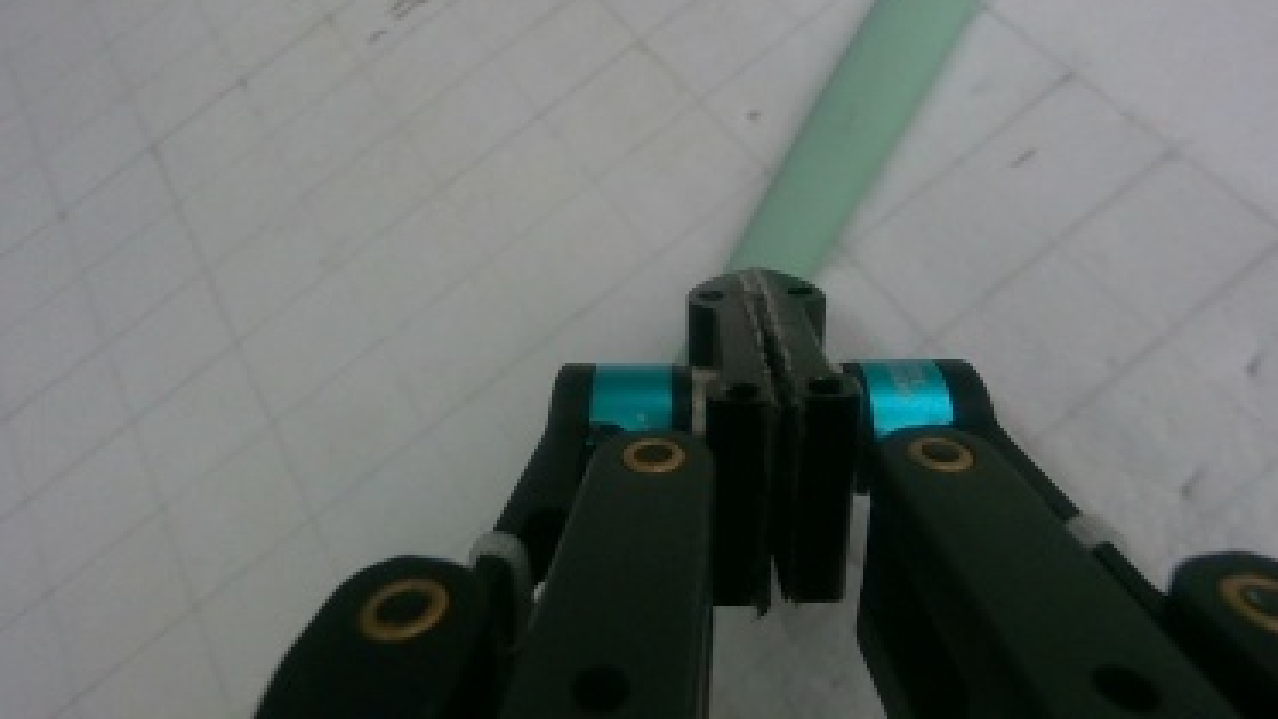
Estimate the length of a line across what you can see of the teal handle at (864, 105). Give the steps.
True span ≈ 1.5 cm
Edge pixels: (826, 83), (903, 128)
Span in the image = sqrt((903 - 826)^2 + (128 - 83)^2) = 89 px
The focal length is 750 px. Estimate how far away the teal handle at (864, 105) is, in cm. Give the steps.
Distance = focal length * true span / span in the image = 750 * 1.5 / 89 = 12.6 cm
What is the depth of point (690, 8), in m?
0.142
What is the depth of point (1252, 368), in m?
0.098
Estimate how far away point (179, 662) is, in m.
0.118
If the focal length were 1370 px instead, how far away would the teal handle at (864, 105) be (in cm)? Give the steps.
Distance = focal length * true span / span in the image = 1370 * 1.5 / 89 = 23.1 cm
